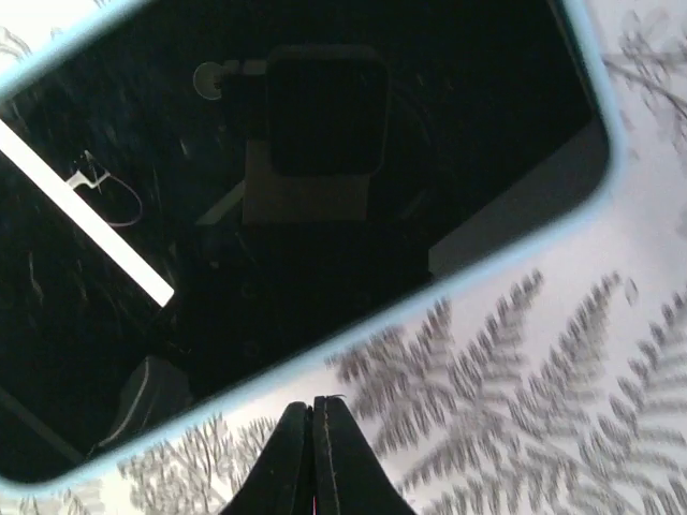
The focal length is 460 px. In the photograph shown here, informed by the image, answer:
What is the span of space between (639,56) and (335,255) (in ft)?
0.236

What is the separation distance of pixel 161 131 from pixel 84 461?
83mm

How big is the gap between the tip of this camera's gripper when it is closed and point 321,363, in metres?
0.016

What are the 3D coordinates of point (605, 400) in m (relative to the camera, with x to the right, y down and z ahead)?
(0.064, 0.035, 0.117)

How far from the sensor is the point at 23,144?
0.088 meters

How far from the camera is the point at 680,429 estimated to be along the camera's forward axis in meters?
0.121

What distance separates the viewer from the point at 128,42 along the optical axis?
8.5 centimetres

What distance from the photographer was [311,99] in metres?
0.090

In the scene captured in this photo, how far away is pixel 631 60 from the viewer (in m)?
0.095

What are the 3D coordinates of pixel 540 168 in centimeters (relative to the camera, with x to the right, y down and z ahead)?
(4.1, -1.8, 9.9)

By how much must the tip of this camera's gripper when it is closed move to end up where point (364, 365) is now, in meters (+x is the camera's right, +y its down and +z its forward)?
(0.010, -0.009, 0.014)

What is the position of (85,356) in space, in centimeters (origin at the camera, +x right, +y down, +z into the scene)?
(-5.8, 2.2, 9.9)

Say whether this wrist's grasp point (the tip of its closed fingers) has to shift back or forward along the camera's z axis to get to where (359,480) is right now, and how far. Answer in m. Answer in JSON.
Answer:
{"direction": "back", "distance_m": 0.033}

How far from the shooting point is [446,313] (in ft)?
0.350

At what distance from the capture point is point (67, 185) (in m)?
0.090

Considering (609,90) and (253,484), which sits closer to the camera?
(253,484)

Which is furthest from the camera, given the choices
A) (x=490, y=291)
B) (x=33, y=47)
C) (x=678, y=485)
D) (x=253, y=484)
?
(x=678, y=485)

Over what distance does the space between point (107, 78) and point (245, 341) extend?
0.061 meters

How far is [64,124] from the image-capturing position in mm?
88

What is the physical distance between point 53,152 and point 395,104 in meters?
0.069

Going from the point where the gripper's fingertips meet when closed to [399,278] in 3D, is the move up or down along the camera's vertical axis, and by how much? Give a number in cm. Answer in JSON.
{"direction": "up", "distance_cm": 3.0}

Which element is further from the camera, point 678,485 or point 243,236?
point 678,485

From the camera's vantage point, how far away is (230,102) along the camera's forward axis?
0.089m

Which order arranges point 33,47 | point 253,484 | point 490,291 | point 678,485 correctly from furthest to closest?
1. point 678,485
2. point 490,291
3. point 33,47
4. point 253,484

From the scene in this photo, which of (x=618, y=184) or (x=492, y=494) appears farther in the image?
(x=492, y=494)

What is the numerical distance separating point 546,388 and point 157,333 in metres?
0.093

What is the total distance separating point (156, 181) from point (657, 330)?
0.118 metres
